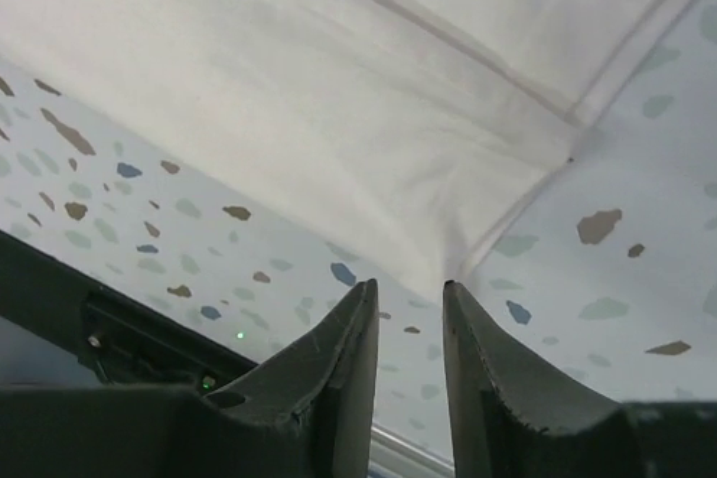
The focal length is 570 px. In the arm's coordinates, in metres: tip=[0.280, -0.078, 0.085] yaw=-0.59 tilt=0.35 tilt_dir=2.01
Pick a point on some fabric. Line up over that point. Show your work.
Fabric: pixel (215, 44)
Going straight down, the gripper lands at: (475, 141)
Offset right in the image ≈ -0.104 m
Offset up in the image ≈ 0.024 m
Image right, in the arm's axes = (cos(yaw), sin(yaw)) = (cos(-0.59), sin(-0.59)) = (0.831, -0.556)
Image up, in the arm's axes = (-sin(yaw), cos(yaw)) = (0.556, 0.831)
Move = offset right × image right + offset up × image up = -0.104 × (0.831, -0.556) + 0.024 × (0.556, 0.831) = (-0.073, 0.078) m
New position = tip + move = (0.280, -0.078) + (-0.073, 0.078) = (0.207, 0.000) m
Length of the move = √((-0.073)² + 0.078²) = 0.107 m
Lined up before moving (within 0.02 m)? 0.107 ≥ 0.02, so no
